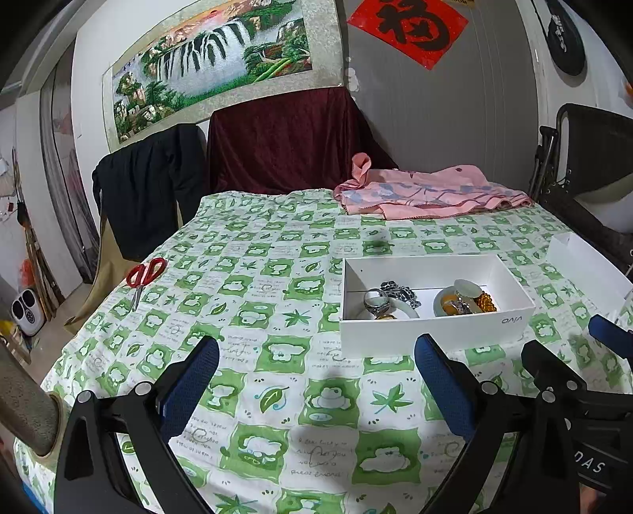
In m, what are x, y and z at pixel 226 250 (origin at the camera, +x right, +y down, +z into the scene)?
(-0.158, -0.033, 0.400)

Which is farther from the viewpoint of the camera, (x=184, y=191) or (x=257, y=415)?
(x=184, y=191)

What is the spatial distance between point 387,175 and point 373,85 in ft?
1.072

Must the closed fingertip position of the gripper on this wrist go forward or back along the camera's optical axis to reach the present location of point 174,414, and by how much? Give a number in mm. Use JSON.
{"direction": "back", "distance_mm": 69}

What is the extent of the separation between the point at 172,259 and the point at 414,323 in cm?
41.7

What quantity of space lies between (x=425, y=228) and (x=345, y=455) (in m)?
0.368

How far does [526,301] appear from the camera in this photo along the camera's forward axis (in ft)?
0.544

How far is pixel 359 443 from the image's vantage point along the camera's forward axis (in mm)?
133

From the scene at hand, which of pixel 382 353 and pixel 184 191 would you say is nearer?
pixel 382 353

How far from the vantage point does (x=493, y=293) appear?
9.04 inches

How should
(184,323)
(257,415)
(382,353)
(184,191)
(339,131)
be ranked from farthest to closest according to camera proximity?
1. (184,191)
2. (339,131)
3. (184,323)
4. (382,353)
5. (257,415)

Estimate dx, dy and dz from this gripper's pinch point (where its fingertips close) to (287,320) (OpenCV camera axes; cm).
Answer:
(-3.1, 1.7, 11.5)

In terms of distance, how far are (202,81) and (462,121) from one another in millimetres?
941

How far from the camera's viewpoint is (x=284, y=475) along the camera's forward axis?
116 mm

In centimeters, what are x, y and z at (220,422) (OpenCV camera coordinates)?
(-7.6, 11.9, 15.1)

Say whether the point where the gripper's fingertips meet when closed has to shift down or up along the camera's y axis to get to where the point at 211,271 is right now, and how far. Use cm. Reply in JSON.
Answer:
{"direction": "up", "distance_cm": 3.2}

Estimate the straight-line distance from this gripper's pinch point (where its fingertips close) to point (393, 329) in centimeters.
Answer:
7.4

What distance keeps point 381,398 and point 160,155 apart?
946 mm

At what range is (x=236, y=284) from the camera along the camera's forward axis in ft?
1.016

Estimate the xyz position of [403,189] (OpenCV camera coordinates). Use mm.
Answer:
(197, -182, 515)

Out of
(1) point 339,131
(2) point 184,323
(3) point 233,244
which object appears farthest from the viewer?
(1) point 339,131

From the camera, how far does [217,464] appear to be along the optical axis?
0.394 feet

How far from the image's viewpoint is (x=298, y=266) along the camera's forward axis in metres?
0.330

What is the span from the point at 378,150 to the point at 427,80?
32.7 cm

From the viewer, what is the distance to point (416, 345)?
10.8cm

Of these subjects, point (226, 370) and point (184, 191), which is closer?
point (226, 370)

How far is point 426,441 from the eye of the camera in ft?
0.410
